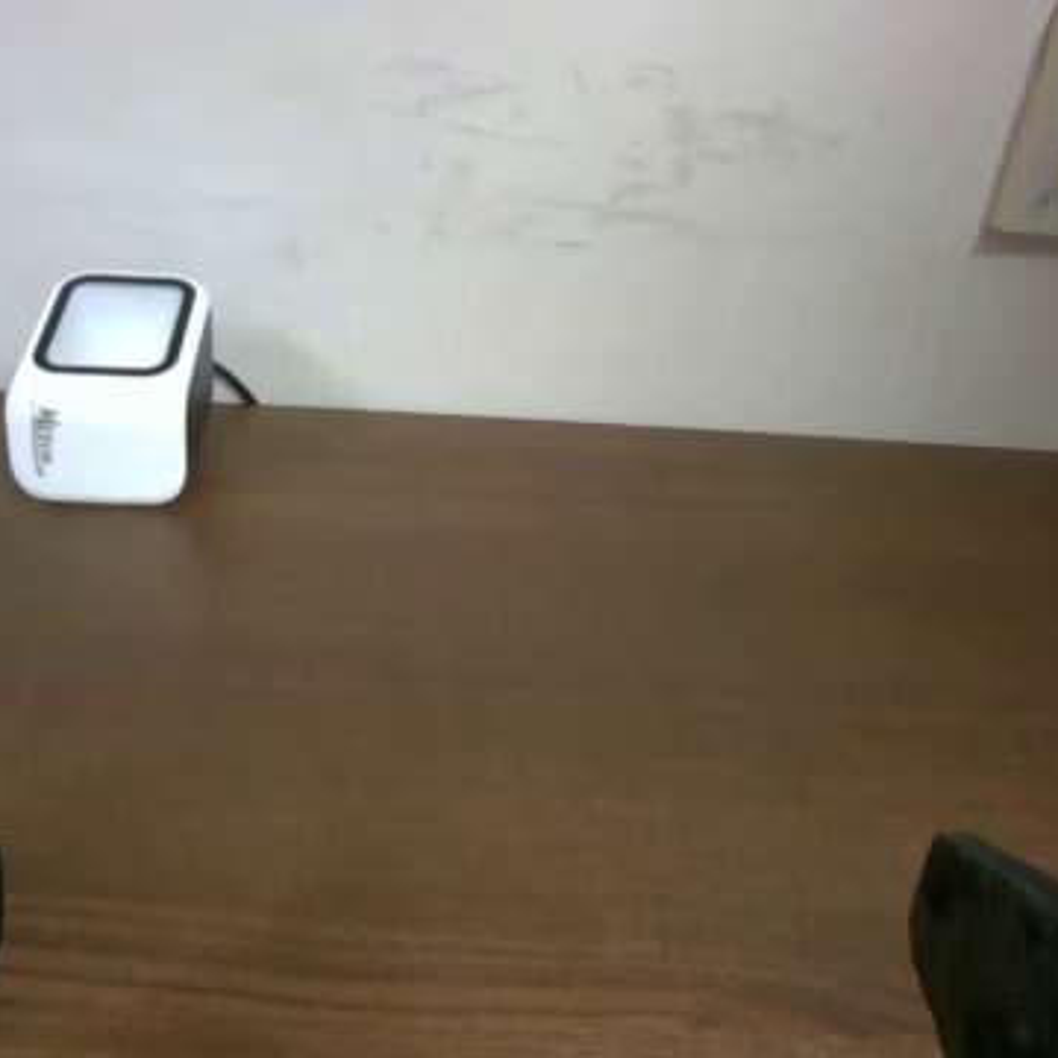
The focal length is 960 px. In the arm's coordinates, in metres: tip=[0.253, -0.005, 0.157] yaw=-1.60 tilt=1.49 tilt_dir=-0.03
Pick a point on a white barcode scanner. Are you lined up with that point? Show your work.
White barcode scanner: at (113, 386)
Going straight down, the gripper lands: below the picture
Offset right in the picture ~ -0.168 m
Offset up in the picture ~ 0.383 m
Picture right, in the arm's axes = (cos(yaw), sin(yaw)) = (cos(-1.60), sin(-1.60)) = (-0.029, -1.000)
Picture up, in the arm's axes = (-sin(yaw), cos(yaw)) = (1.000, -0.029)
Move = offset right * picture right + offset up * picture up = -0.168 * (-0.029, -1.000) + 0.383 * (1.000, -0.029) = (0.388, 0.157) m
New position = tip + move = (0.253, -0.005) + (0.388, 0.157) = (0.641, 0.152) m
Distance to move = sqrt(0.388**2 + 0.157**2) = 0.419 m
Lined up (within 0.02 m)? 0.419 >= 0.02, so no
